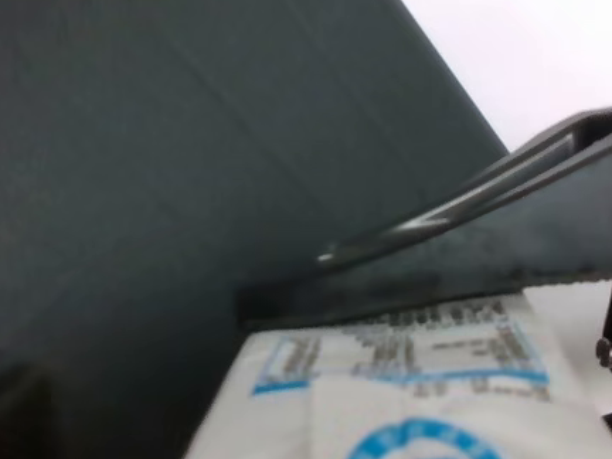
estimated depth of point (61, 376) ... 40 centimetres
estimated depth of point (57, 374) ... 40 centimetres
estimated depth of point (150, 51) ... 49 centimetres
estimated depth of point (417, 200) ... 61 centimetres
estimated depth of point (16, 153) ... 42 centimetres
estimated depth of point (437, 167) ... 64 centimetres
